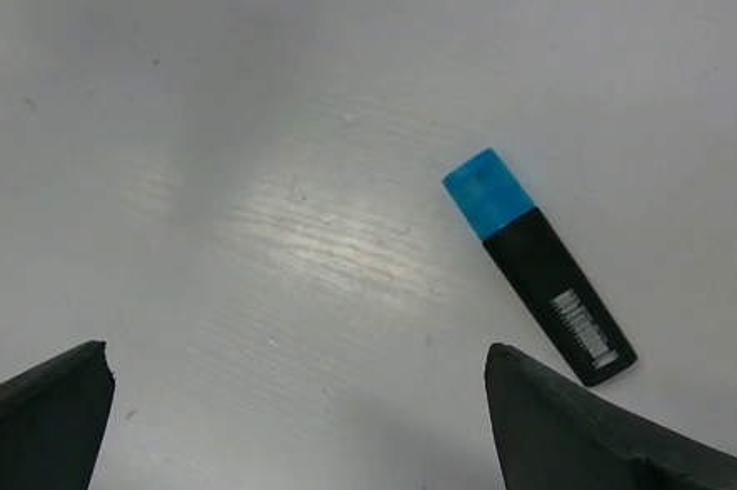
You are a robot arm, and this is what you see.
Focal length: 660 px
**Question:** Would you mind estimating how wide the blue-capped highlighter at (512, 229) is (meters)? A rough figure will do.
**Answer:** Around 0.03 m across.

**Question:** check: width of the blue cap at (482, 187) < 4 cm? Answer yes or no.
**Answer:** Yes.

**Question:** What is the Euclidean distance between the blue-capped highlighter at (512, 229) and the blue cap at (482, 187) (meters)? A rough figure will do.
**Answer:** Approximately 0.02 m.

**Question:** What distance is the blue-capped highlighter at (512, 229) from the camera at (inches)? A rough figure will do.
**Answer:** It's about 10 in away.

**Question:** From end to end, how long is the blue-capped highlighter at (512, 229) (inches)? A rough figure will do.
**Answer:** I make the blue-capped highlighter at (512, 229) about 4 in.

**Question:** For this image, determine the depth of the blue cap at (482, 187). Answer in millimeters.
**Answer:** 272 mm, roughly.

